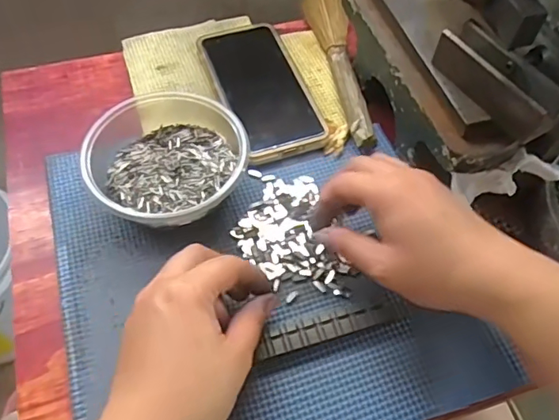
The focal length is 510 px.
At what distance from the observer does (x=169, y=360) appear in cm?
25.0

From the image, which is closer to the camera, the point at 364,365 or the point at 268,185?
the point at 364,365

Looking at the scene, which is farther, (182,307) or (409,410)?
(409,410)

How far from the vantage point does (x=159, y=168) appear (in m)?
0.39

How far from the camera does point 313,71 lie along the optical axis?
47.8 cm

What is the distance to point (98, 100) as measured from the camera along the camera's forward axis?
468mm

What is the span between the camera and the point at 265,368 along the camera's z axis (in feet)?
1.04

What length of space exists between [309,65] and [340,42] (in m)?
0.04

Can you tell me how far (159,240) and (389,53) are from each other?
22.7 cm

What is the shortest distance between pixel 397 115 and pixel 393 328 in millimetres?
172

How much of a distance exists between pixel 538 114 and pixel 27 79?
17.02 inches

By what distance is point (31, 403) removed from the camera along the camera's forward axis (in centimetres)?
31.9

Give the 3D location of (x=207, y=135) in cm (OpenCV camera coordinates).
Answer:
(-5.7, -5.8, 39.7)

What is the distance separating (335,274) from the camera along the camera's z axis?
35.6 centimetres

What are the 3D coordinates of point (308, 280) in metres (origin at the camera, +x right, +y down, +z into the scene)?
(0.020, 0.049, 0.357)

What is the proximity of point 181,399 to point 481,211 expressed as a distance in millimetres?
277

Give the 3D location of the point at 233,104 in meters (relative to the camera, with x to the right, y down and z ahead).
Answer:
(-0.040, -0.091, 0.437)

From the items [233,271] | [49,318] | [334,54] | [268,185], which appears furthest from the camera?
[334,54]

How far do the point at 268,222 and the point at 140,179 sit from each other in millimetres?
101

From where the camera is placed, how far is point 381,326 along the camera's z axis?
0.33 metres

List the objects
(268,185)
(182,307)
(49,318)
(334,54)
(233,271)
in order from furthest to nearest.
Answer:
(334,54)
(268,185)
(49,318)
(233,271)
(182,307)

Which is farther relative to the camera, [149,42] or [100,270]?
[149,42]

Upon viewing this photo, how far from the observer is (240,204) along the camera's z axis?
390 mm
